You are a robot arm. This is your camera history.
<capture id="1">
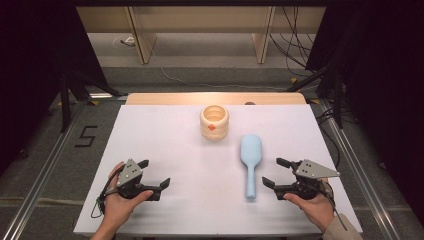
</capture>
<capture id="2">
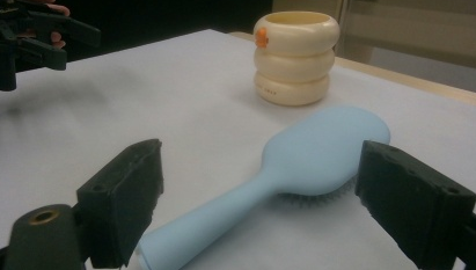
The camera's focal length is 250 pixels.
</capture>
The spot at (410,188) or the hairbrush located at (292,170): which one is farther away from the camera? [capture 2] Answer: hairbrush located at (292,170)
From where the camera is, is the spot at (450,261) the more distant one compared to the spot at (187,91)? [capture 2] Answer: No.
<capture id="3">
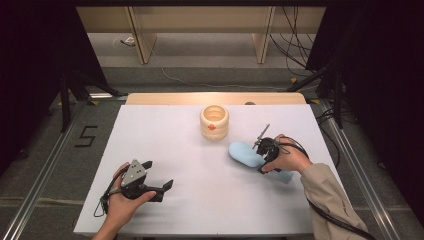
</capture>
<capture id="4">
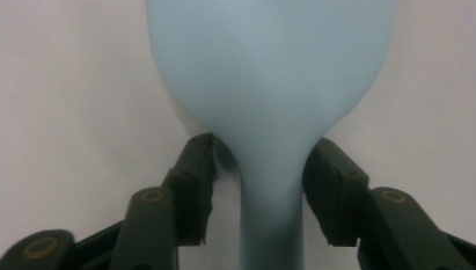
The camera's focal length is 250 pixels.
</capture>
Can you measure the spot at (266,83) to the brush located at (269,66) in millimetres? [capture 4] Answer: 5
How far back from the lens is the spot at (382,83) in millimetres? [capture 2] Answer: 383
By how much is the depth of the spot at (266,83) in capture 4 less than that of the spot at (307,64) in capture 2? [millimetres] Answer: 224
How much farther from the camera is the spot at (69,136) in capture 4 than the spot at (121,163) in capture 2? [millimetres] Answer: 40
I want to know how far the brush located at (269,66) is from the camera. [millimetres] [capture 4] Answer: 67
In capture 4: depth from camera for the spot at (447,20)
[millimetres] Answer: 108
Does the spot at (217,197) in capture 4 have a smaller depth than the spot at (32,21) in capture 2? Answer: Yes.
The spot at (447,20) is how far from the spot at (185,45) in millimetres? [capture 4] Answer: 114
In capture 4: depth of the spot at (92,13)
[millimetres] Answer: 106
